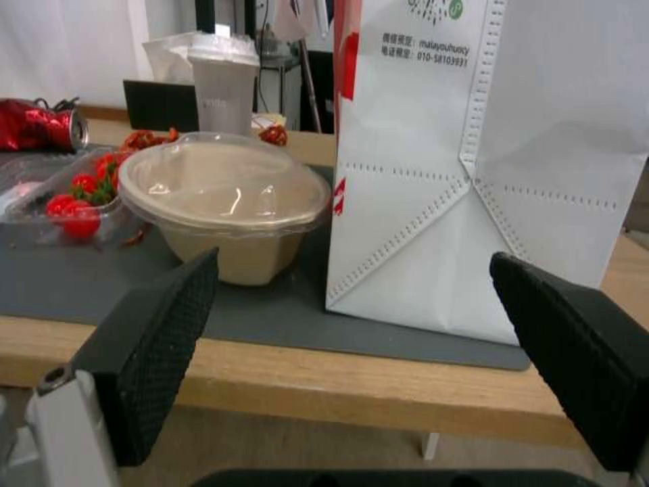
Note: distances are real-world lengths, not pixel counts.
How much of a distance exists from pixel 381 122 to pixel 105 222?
0.302m

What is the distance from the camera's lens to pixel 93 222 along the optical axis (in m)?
0.337

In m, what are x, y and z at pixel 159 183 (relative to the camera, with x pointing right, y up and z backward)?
(-0.174, 0.045, -0.343)

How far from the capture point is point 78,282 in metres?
0.305

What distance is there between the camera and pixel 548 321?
91mm

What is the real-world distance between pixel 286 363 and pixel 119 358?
0.593ft

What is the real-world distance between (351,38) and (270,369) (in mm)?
183

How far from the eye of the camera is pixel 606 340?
75 mm

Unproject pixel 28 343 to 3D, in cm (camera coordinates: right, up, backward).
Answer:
(-22.4, -5.9, -24.4)

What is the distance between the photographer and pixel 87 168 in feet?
1.456

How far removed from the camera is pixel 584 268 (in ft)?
0.746

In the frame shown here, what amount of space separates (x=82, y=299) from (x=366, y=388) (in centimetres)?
25.5

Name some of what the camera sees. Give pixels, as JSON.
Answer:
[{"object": "dish", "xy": [226, 203]}]

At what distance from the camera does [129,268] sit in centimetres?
32.9

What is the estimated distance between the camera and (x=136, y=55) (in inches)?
29.88

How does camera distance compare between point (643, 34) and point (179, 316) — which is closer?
point (179, 316)

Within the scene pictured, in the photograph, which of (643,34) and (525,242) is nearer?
(643,34)

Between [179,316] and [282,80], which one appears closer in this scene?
[179,316]
